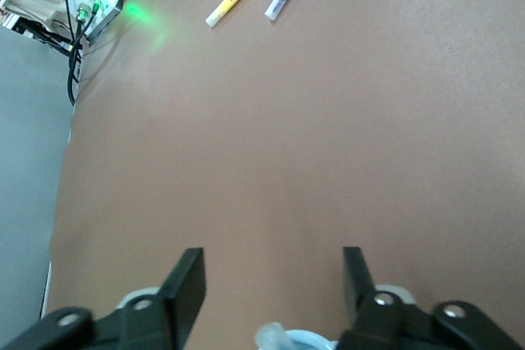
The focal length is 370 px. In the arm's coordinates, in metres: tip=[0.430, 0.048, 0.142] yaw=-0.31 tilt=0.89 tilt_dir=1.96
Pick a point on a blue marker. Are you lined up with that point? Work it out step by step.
Blue marker: pixel (273, 340)
Going straight down, the gripper lands at: (410, 288)
Gap right in the image ≈ -0.023 m
Gap up in the image ≈ -0.030 m
Image right, in the arm's axes = (cos(yaw), sin(yaw)) = (cos(-0.31), sin(-0.31)) = (0.952, -0.305)
Image up, in the arm's axes = (-sin(yaw), cos(yaw)) = (0.305, 0.952)
Move = gap right × image right + gap up × image up = -0.023 × (0.952, -0.305) + (-0.030) × (0.305, 0.952) = (-0.031, -0.022) m
Goal = tip + move = (0.430, 0.048) + (-0.031, -0.022) = (0.399, 0.026) m
Distance to move = √((-0.031)² + (-0.022)²) = 0.038 m
Lined up (within 0.02 m)? 0.038 ≥ 0.02, so no
